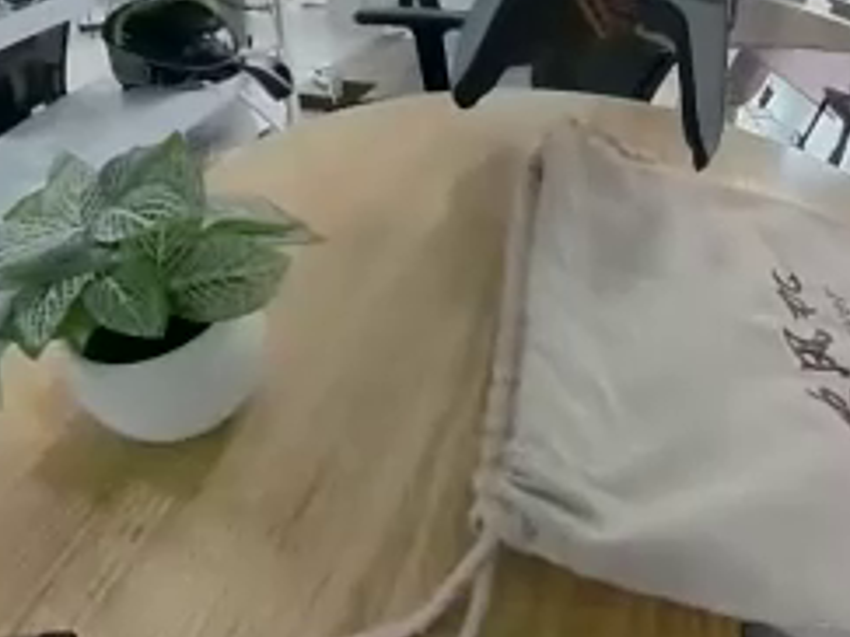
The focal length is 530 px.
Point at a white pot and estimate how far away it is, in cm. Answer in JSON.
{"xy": [187, 393], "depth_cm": 13.9}
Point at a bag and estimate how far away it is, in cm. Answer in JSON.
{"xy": [753, 404], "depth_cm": 16.8}
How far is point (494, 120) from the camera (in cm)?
34.3
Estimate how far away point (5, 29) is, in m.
0.74
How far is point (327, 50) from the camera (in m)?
3.35
